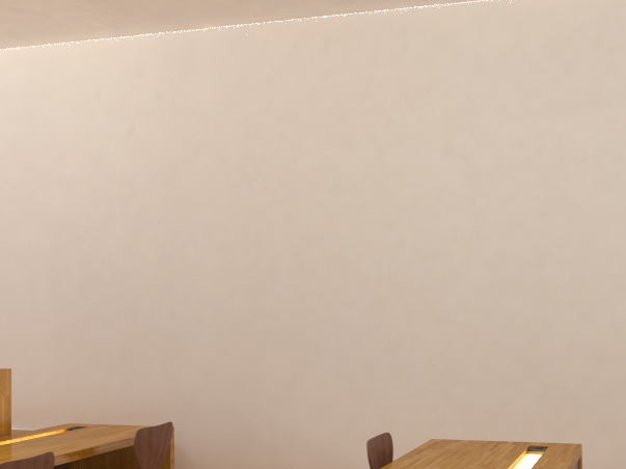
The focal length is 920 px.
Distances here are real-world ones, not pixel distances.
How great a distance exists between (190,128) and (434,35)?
77.5 inches

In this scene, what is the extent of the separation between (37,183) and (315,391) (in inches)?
114

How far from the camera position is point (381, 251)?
646cm

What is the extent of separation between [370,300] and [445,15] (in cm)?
205

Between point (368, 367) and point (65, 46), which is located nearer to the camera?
point (368, 367)

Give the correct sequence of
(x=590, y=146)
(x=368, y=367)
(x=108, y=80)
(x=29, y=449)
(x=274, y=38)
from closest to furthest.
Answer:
1. (x=29, y=449)
2. (x=590, y=146)
3. (x=368, y=367)
4. (x=274, y=38)
5. (x=108, y=80)

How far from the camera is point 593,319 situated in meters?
5.93

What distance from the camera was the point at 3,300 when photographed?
7.56 m

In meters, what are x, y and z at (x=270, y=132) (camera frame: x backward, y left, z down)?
(-6.83, 0.31, -0.75)

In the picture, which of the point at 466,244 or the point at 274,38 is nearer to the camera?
the point at 466,244

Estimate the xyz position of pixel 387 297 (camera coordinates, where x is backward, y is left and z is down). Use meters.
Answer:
(-6.42, -0.52, 0.44)

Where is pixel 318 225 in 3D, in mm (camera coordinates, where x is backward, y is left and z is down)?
(-6641, -37, -63)

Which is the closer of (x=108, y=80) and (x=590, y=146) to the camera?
(x=590, y=146)

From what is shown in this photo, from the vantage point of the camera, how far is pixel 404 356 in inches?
250

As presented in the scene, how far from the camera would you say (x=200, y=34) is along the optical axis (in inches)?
279

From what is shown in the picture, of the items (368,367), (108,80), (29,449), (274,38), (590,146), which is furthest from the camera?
(108,80)

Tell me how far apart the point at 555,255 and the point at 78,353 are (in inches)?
148

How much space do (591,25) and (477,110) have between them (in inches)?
35.6

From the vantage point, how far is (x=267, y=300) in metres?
6.74

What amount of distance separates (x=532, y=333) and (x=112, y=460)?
2.81m

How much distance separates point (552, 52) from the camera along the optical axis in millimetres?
6146

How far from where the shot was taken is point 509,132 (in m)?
6.21

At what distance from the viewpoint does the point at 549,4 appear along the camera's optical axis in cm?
618
